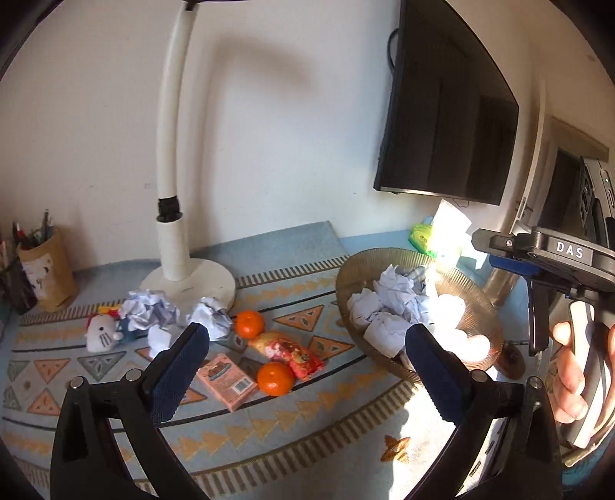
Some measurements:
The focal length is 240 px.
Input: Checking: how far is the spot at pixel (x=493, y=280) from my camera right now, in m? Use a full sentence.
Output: The distance between the lens and the spot at pixel (x=493, y=280) is 0.411 m.
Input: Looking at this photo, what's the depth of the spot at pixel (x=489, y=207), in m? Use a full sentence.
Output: The depth of the spot at pixel (x=489, y=207) is 1.051 m.
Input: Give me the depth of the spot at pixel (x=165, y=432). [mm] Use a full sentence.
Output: The spot at pixel (x=165, y=432) is at a depth of 159 mm.
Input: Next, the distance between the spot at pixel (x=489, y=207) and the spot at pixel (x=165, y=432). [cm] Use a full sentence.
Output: As the crow flies, the spot at pixel (x=489, y=207) to the spot at pixel (x=165, y=432) is 158.9 cm.
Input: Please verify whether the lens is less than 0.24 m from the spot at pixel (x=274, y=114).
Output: no
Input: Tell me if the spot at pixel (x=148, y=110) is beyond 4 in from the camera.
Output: yes
